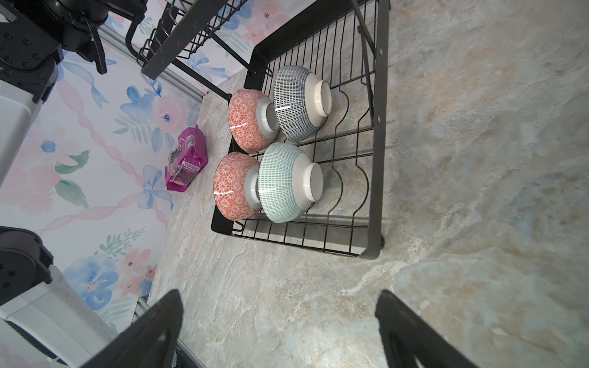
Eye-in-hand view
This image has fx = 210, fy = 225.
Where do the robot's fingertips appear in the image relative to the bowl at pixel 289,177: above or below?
Below.
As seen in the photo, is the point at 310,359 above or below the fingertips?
Below.
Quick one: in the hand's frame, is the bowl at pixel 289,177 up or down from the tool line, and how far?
2.3 cm down.
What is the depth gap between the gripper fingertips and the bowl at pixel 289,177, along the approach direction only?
About 18.0 cm.
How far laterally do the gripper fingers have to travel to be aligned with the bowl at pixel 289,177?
0.8 cm right.
